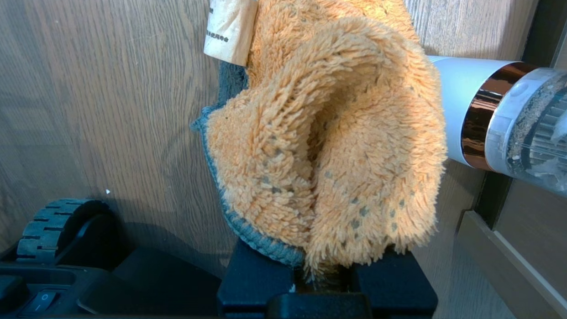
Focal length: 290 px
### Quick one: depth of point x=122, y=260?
0.515 m or so.

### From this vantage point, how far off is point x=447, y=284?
Looks like 0.521 m.

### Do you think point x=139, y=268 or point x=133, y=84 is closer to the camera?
Point x=133, y=84.

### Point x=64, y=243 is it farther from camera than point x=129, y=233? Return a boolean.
false

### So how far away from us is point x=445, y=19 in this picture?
Its depth is about 0.342 m.

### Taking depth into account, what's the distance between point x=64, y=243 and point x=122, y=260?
It comes to 0.144 m.

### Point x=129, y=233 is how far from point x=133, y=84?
I get 0.260 m.

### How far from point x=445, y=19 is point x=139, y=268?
Estimated: 0.556 m.

